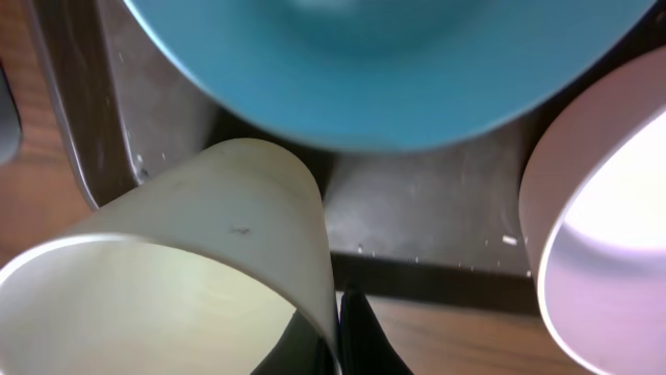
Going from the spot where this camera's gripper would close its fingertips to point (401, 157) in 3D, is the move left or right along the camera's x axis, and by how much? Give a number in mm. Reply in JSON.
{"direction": "right", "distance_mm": 28}

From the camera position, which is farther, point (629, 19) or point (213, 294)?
point (213, 294)

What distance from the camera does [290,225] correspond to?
0.088m

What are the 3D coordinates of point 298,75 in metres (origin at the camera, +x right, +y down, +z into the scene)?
(-0.010, -0.033, 0.102)

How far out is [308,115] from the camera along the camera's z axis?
9.3 centimetres

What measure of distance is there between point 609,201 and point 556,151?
0.051 meters

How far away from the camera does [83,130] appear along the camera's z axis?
13.3 centimetres

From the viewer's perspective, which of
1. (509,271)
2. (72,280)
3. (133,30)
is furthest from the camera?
(509,271)

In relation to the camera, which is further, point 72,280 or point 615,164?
point 615,164

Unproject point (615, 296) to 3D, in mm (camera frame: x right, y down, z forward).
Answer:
(117, 45, 137)

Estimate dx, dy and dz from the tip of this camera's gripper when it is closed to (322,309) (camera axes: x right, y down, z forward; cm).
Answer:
(-0.1, -0.9, -2.4)

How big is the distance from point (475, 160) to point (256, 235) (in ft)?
0.311

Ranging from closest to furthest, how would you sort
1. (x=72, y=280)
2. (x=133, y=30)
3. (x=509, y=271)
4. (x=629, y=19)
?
(x=629, y=19)
(x=72, y=280)
(x=133, y=30)
(x=509, y=271)

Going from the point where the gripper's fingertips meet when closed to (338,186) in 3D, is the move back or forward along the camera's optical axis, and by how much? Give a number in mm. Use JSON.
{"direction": "forward", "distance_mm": 47}

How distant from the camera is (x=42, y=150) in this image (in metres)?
0.150

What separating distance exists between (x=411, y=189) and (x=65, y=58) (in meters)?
0.140

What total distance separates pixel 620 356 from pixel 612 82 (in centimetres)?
9.9

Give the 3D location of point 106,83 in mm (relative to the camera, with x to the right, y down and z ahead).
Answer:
(-87, -40, 130)

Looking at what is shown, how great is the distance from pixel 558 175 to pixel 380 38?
0.227 ft

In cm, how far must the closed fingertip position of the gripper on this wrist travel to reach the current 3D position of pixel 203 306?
5.7

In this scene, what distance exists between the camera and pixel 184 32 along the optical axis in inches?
3.18

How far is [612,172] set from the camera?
126 mm

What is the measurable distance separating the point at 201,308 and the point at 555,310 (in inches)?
4.79

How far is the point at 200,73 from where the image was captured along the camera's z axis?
0.080 metres

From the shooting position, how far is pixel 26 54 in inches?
5.11

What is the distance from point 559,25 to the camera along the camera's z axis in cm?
7.8

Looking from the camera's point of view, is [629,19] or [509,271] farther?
[509,271]
